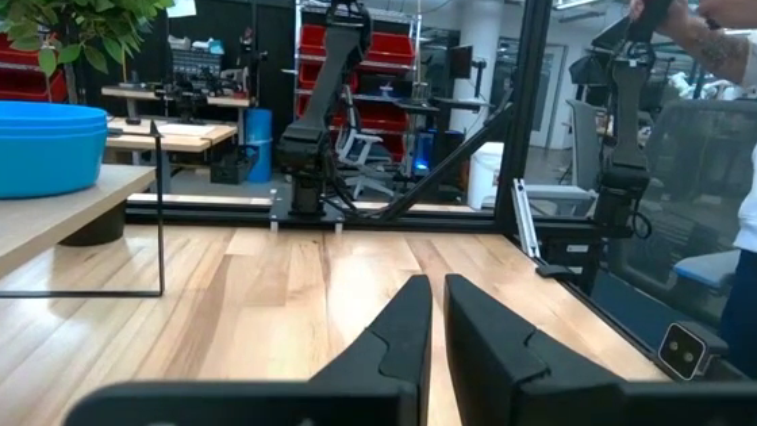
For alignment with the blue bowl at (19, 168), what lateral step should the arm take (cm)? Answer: left: 27.9 centimeters
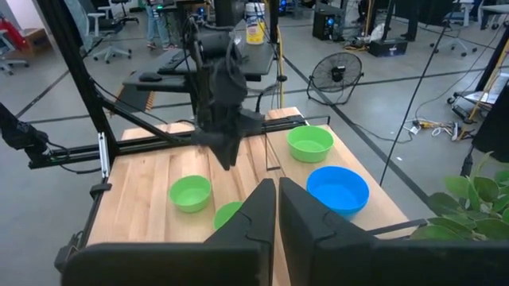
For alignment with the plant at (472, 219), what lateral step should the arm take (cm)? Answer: right: 21.2 centimeters
